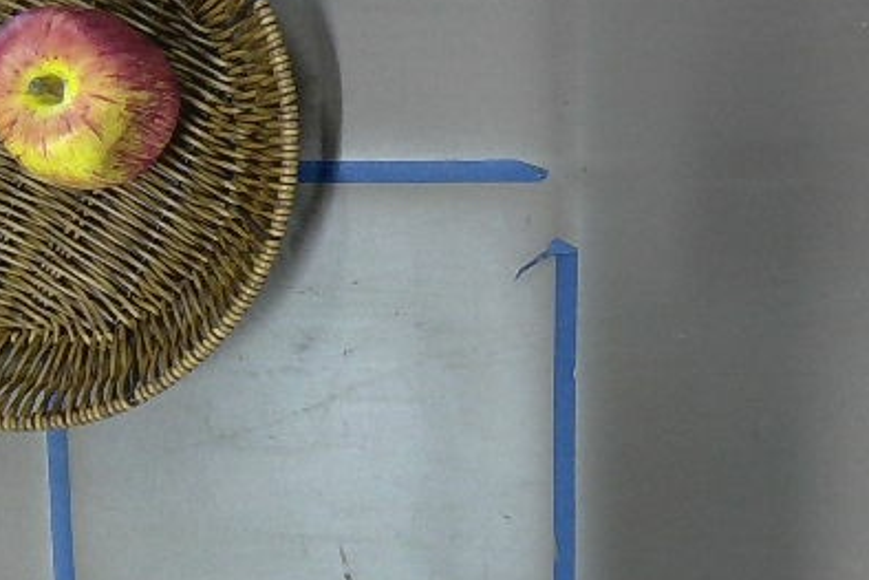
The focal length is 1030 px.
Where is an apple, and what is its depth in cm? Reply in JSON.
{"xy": [78, 91], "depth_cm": 39.6}
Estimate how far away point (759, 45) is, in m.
0.440
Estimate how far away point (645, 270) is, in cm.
45.6
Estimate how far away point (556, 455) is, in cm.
47.0
